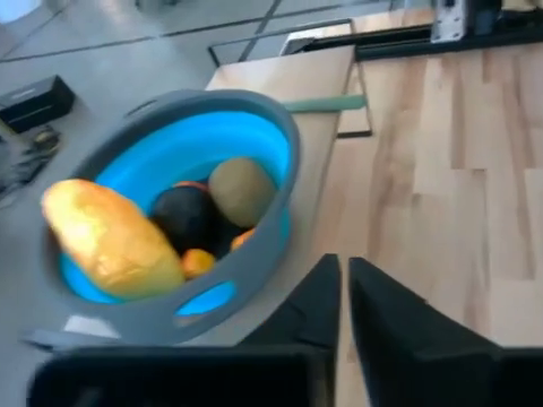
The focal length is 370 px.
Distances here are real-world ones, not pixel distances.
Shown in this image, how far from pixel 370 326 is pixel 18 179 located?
117.65 inches

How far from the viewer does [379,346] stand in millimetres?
73

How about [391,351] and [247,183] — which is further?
[247,183]

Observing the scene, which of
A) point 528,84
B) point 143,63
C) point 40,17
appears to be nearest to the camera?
point 528,84

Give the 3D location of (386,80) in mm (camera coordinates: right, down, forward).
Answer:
(201, -214, 623)

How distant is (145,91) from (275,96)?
262.5cm

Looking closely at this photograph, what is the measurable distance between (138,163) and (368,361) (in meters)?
0.30

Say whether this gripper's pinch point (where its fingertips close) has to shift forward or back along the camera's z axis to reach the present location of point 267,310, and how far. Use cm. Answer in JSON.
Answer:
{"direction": "forward", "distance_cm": 15.7}

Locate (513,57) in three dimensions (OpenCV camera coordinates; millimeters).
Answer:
(388, -236, 549)

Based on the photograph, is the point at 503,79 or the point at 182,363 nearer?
the point at 182,363

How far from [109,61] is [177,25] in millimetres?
680

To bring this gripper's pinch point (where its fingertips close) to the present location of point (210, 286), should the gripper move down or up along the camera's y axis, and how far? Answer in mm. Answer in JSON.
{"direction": "down", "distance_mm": 23}

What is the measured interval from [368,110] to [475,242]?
287 mm

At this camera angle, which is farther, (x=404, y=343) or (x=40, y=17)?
(x=40, y=17)

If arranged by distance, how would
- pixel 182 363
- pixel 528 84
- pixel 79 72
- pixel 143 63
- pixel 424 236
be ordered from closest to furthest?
pixel 182 363 < pixel 424 236 < pixel 528 84 < pixel 143 63 < pixel 79 72

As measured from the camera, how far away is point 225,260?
199 mm

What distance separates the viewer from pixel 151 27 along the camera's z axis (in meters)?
3.58

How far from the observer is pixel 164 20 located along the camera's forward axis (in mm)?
3610

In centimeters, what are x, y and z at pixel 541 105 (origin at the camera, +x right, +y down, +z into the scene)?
(37.5, -13.7, 47.0)

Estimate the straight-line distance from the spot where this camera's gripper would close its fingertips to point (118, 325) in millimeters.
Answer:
143

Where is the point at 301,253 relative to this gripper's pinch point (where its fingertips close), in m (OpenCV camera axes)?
(0.002, 0.019, 0.177)

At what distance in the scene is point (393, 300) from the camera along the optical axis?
7.4 centimetres

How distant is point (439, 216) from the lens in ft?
1.39

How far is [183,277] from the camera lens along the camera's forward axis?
26.3 centimetres

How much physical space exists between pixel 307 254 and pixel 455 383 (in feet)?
0.79

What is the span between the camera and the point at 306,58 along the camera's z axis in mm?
468

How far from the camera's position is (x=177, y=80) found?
8.996ft
